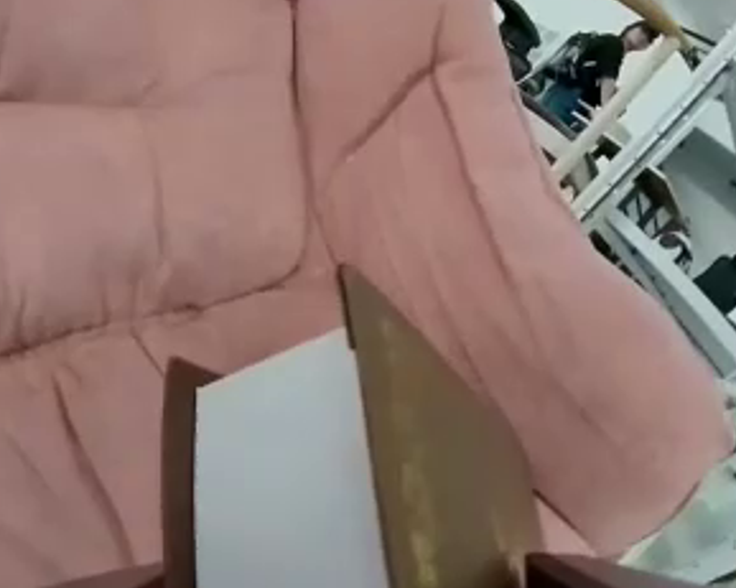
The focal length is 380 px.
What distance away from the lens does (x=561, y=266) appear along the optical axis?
0.28 meters

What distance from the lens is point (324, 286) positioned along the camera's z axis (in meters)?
0.34

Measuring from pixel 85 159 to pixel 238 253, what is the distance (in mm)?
122

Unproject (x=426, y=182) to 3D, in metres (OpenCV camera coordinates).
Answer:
(0.045, -0.088, 0.298)

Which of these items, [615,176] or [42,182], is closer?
[42,182]

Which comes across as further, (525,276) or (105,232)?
(525,276)

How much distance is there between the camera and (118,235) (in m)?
0.22

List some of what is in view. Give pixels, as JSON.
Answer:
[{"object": "book", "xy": [429, 477]}]

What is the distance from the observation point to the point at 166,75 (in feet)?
0.79

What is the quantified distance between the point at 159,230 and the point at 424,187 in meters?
0.19

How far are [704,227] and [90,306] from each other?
17.614 feet

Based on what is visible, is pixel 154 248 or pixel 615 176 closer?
pixel 154 248

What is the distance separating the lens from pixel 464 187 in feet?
0.95

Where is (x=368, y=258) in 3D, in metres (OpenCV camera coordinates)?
(0.000, -0.029, 0.311)

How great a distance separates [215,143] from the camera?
26.7 cm

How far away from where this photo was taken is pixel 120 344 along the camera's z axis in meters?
0.23

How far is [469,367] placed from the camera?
0.28 m

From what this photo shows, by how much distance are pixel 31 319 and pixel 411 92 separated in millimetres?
325
